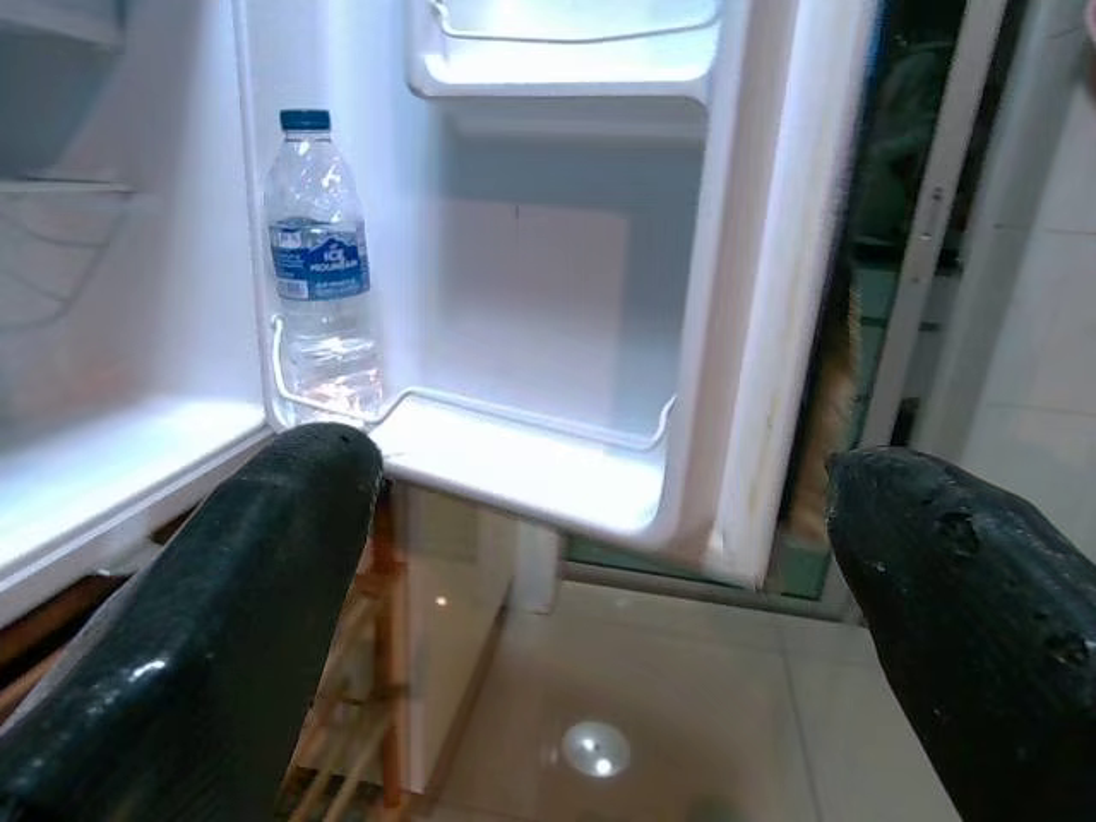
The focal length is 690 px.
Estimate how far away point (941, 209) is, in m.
1.083
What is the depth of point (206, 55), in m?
0.475
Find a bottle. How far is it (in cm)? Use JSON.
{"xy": [314, 209], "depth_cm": 46.4}
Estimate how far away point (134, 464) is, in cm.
46.3
